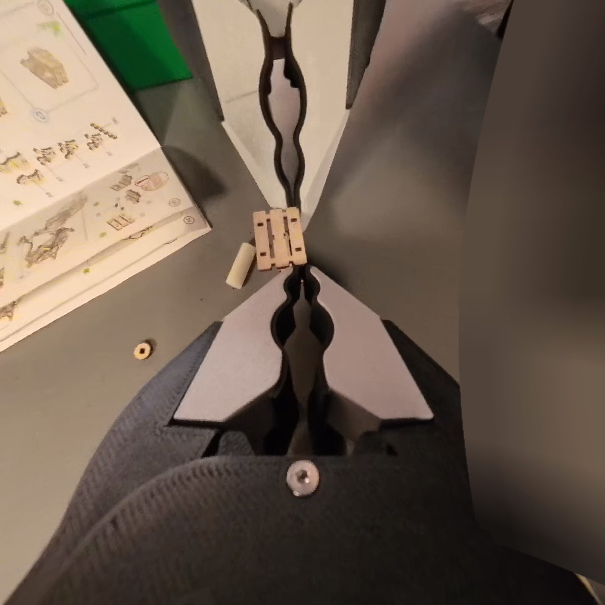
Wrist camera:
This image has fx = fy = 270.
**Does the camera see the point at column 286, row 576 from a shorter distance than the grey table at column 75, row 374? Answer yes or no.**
Yes.

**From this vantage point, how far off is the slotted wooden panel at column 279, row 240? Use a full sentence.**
As far as I can tell, the slotted wooden panel at column 279, row 240 is 13.8 cm from the camera.

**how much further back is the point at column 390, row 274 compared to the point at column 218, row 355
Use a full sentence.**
The offset in depth of the point at column 390, row 274 relative to the point at column 218, row 355 is 7.3 cm.

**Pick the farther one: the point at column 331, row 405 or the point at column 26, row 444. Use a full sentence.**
Looking at the point at column 331, row 405 and the point at column 26, row 444, the one further back is the point at column 26, row 444.

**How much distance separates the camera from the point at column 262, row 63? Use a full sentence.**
The depth at the point at column 262, row 63 is 11.1 cm.

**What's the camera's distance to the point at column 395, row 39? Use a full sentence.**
The point at column 395, row 39 lies at roughly 21.7 cm from the camera.

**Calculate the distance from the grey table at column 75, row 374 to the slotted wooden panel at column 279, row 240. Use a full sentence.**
The 3D distance between the grey table at column 75, row 374 and the slotted wooden panel at column 279, row 240 comes to 13.9 cm.

